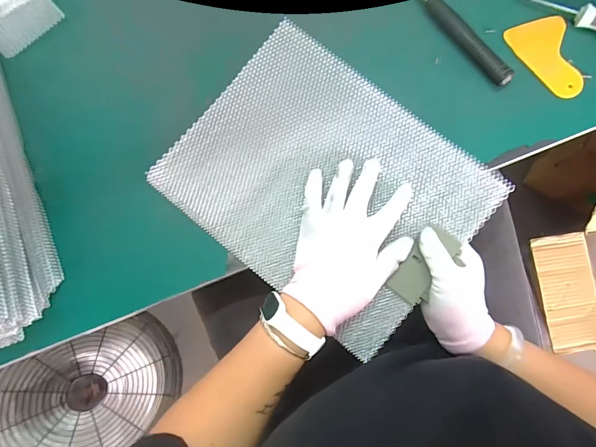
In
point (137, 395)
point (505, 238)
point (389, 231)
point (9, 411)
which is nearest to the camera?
point (389, 231)

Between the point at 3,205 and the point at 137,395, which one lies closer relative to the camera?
the point at 3,205

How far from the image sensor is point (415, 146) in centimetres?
38.4

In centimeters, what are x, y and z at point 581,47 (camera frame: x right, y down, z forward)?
(33.0, -20.5, 36.7)

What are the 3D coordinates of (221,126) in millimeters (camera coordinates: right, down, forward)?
(-87, -115, 425)

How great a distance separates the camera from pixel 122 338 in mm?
948

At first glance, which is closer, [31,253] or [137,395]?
[31,253]

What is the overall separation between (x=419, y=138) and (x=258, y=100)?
0.20 metres

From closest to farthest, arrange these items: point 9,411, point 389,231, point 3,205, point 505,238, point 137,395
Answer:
point 389,231 → point 3,205 → point 505,238 → point 9,411 → point 137,395

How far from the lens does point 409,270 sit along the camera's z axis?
1.210ft

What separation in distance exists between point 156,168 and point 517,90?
42.5 cm

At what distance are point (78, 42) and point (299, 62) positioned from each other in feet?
0.92

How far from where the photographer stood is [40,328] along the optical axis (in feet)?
1.44

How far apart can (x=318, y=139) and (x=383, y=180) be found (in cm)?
9.1

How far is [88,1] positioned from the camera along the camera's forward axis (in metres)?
0.47

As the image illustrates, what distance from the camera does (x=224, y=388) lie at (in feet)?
1.05

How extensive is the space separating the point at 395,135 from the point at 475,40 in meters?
0.14

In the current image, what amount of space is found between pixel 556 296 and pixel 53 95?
0.90 m

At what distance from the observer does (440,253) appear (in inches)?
13.74

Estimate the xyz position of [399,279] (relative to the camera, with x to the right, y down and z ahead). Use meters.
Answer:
(0.114, 0.062, 0.372)

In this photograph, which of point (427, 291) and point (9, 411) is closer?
point (427, 291)

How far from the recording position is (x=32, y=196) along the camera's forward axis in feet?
1.46

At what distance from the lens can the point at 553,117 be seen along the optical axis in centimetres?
36.7
